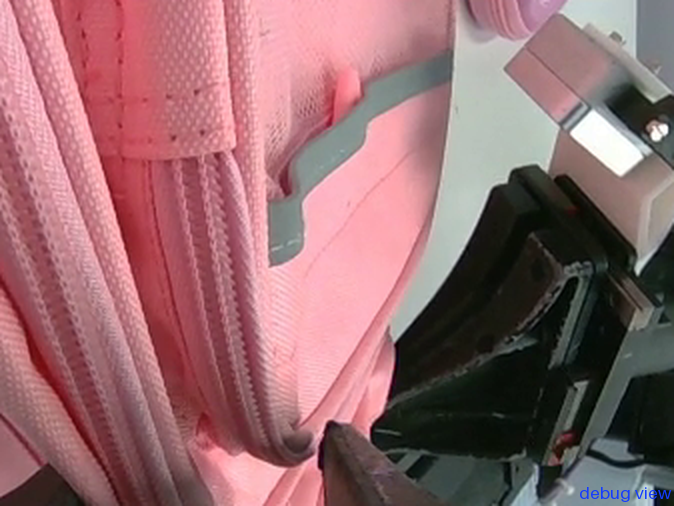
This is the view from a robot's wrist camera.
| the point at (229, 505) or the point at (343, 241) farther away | point at (343, 241) |
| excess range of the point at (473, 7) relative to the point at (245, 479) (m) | 0.35 |
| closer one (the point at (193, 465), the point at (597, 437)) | point at (193, 465) |
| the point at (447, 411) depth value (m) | 0.31 |
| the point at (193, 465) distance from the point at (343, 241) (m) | 0.10 |
